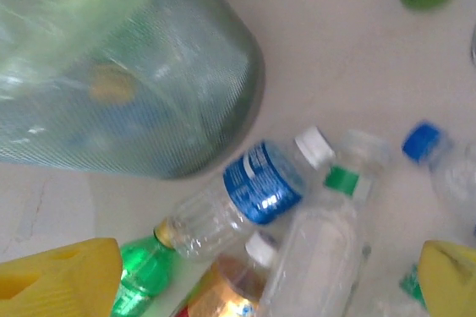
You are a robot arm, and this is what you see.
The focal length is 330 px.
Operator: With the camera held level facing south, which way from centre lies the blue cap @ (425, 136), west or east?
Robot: West.
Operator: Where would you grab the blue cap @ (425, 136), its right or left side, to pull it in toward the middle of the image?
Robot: Left.
